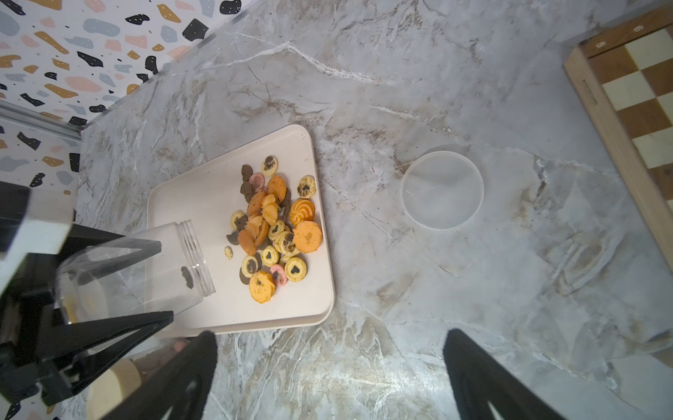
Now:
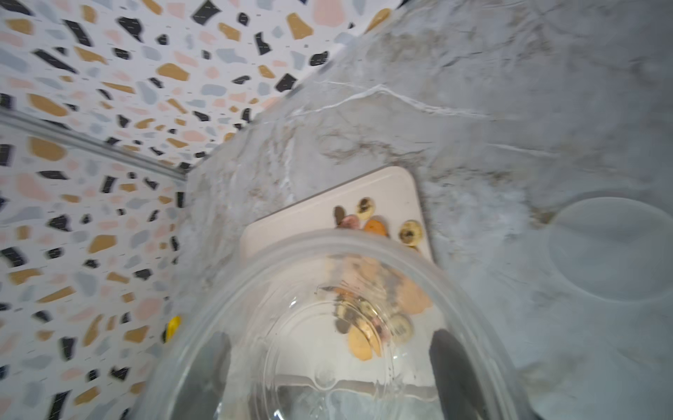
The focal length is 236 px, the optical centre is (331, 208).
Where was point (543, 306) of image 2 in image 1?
[397, 239]
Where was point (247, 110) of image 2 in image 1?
[152, 58]
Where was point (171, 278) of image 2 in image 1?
hidden
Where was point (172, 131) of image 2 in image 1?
[52, 76]
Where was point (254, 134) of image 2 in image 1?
[161, 86]
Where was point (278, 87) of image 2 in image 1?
[186, 34]
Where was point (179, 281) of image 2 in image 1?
hidden
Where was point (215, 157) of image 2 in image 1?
[116, 112]
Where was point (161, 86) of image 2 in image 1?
[22, 13]
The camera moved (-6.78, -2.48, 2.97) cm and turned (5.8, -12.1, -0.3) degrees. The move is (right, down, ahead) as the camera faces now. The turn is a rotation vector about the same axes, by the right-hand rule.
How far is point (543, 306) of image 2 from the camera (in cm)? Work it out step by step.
In image 1: (397, 239)
Lens distortion: small
With the camera's turn undone = (397, 239) rotated by (-5.8, 12.1, 0.3) degrees = (457, 268)
Shift in x = 457 - 543 = -86 px
Pixels from centre = 457 - 331 = 126 px
Depth = (focal length * move right - pixels from centre * move ahead) / shift = (236 * (-6.78) - 126 * 2.97) / (-86) = (-1600.08 - 374.22) / (-86) = -1974.3 / (-86) = 23.0 cm
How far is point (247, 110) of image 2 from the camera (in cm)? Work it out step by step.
In image 1: (152, 58)
Lens distortion: small, but non-square pixels can throw off triangulation
Depth ≈ 63.0 cm
